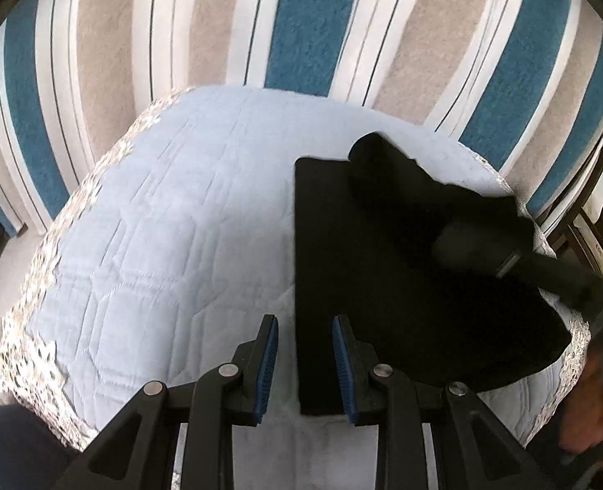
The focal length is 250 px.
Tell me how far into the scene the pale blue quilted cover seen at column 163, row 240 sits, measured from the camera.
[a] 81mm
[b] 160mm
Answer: b
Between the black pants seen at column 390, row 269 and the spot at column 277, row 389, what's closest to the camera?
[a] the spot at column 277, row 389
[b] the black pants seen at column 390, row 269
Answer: a
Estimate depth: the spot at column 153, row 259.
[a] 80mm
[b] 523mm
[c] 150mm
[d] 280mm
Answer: c
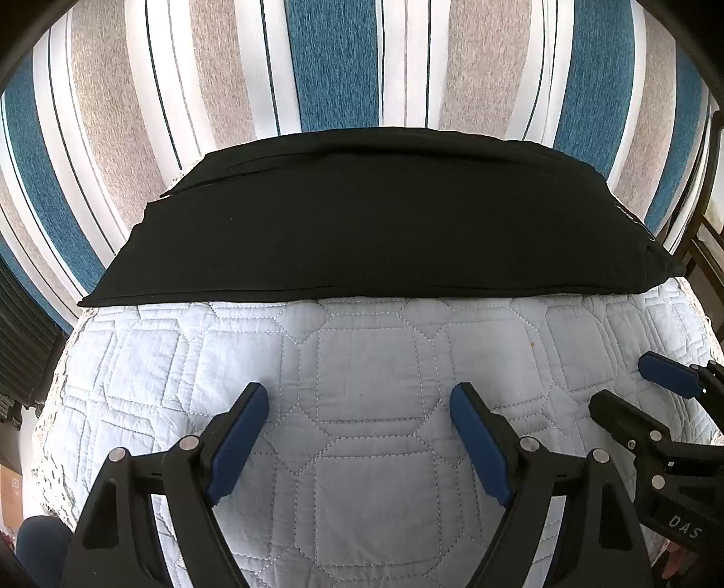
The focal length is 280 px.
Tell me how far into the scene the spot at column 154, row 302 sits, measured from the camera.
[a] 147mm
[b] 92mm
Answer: a
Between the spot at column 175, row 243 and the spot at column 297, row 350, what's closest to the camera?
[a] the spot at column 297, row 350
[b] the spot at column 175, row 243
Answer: a
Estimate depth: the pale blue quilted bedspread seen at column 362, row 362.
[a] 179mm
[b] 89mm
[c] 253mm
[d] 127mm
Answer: d
